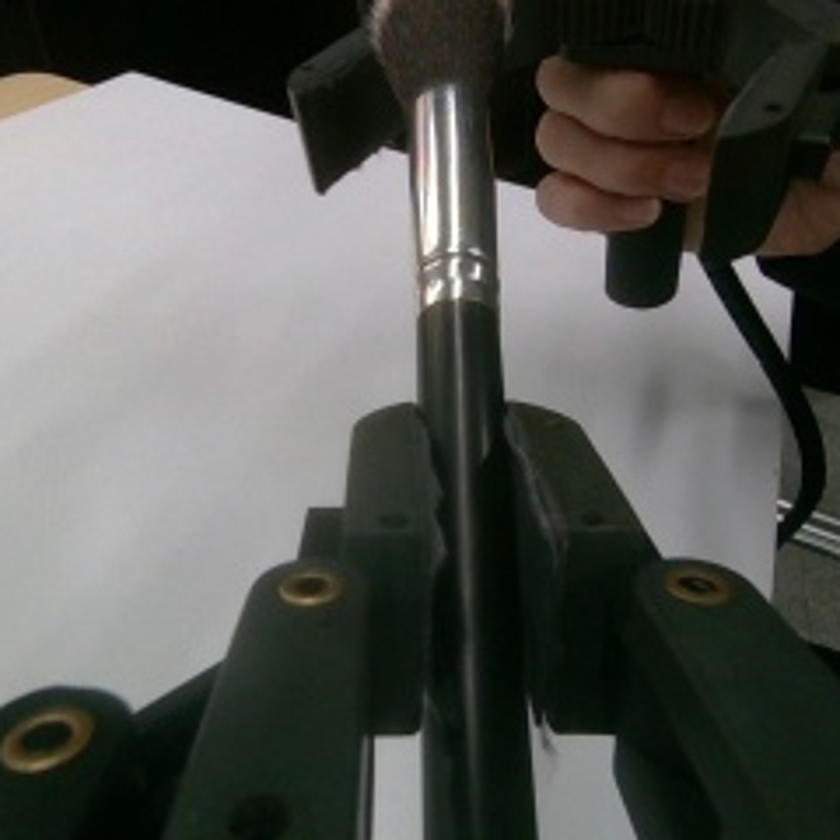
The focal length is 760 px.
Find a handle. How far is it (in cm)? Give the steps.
Position in the image: (642, 253)
Edge pixels: (607, 255), (680, 255)
Apparent size = 680 - 607 = 73 px
Physical size: about 2.4 cm
Depth = focal length * physical size / apparent size = 760 * 2.4 / 73 = 25.0 cm
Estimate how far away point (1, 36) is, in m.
1.301
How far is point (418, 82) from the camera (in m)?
0.129
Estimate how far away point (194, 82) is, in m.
1.233
